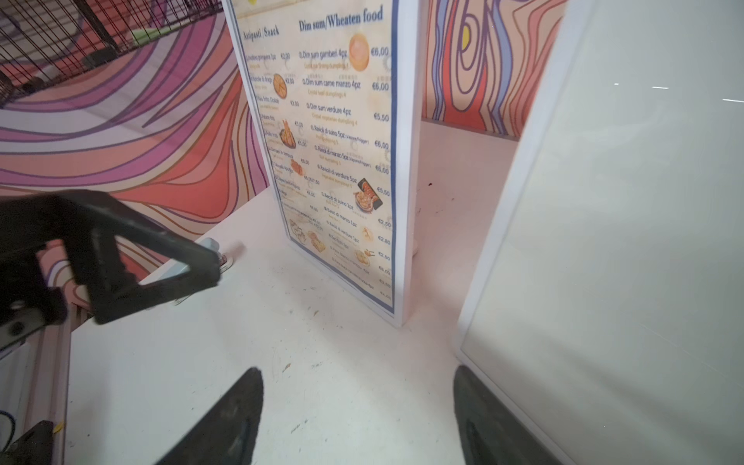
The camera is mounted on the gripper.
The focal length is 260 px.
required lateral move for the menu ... left
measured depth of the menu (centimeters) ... 20
